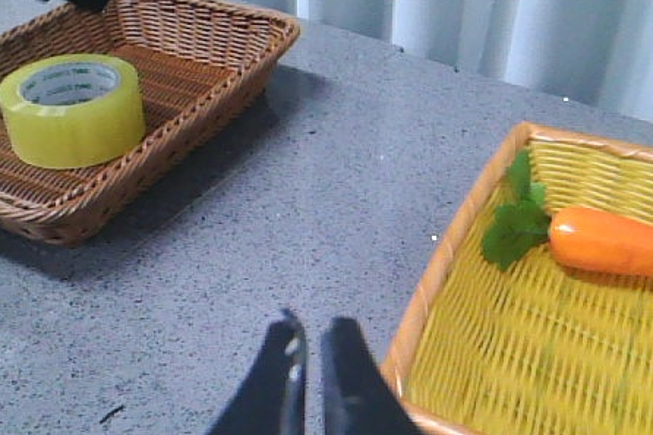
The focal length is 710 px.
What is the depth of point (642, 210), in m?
0.503
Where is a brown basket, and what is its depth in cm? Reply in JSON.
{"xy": [205, 54], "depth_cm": 71.7}
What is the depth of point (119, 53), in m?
0.735
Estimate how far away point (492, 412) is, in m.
0.390
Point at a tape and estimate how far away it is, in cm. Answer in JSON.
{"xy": [43, 106], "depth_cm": 55.6}
